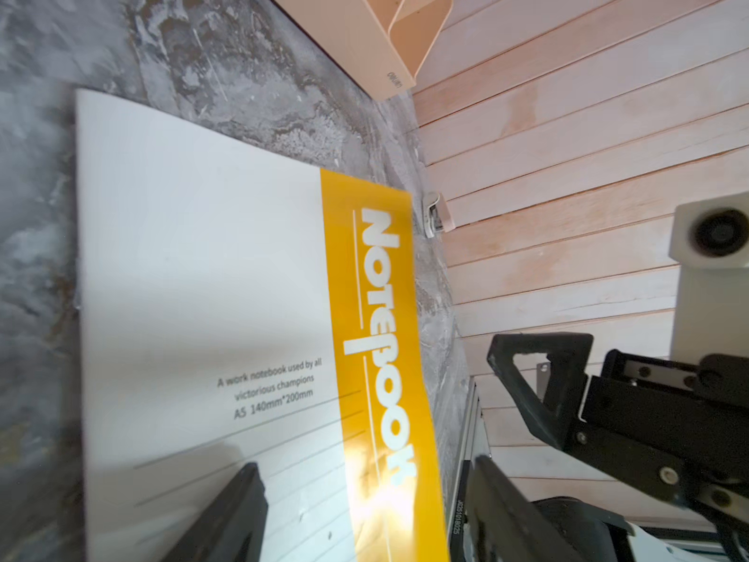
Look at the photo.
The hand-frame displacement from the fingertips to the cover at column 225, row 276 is 5 cm to the left, 4 cm up and 5 cm forward.
